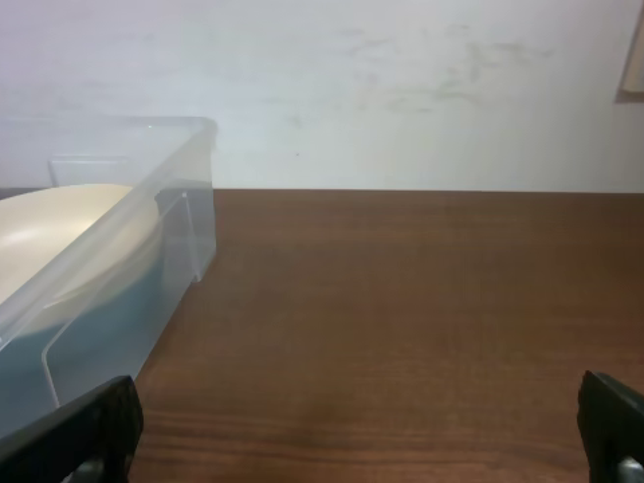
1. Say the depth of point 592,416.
3.2 in
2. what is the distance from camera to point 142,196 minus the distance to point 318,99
-11.0 in
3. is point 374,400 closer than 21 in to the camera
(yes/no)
Yes
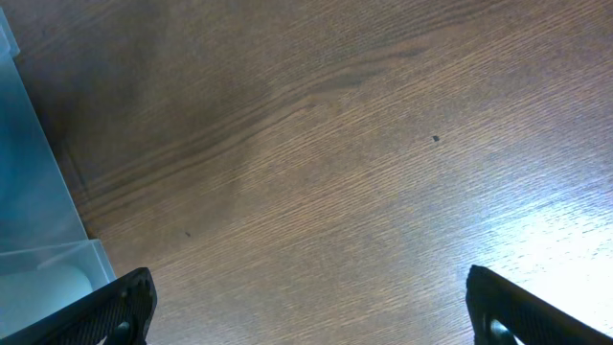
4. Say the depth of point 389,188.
10.1 in
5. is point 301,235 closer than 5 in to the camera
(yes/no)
No
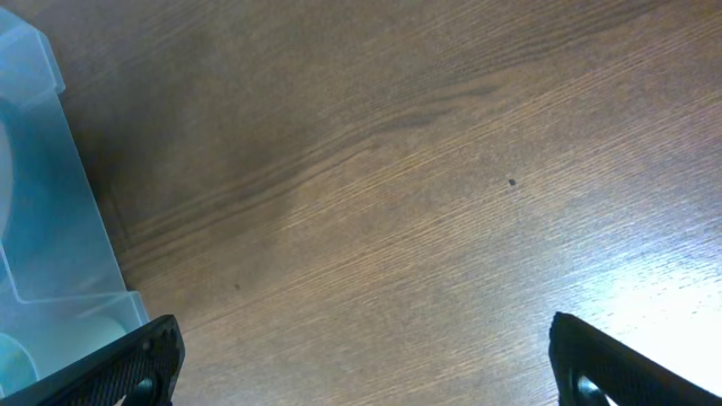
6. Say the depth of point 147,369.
3.2 in
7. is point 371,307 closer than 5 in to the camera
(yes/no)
No
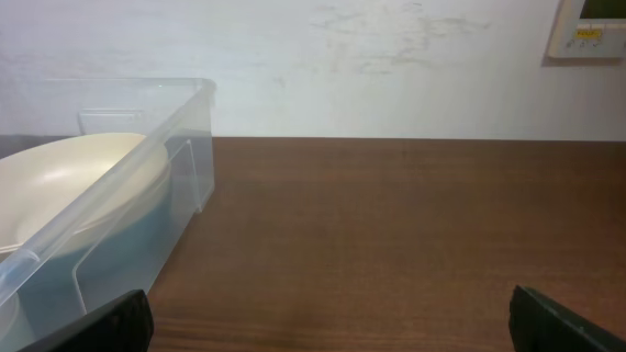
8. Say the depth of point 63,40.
22.5 in
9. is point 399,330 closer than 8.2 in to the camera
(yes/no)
No
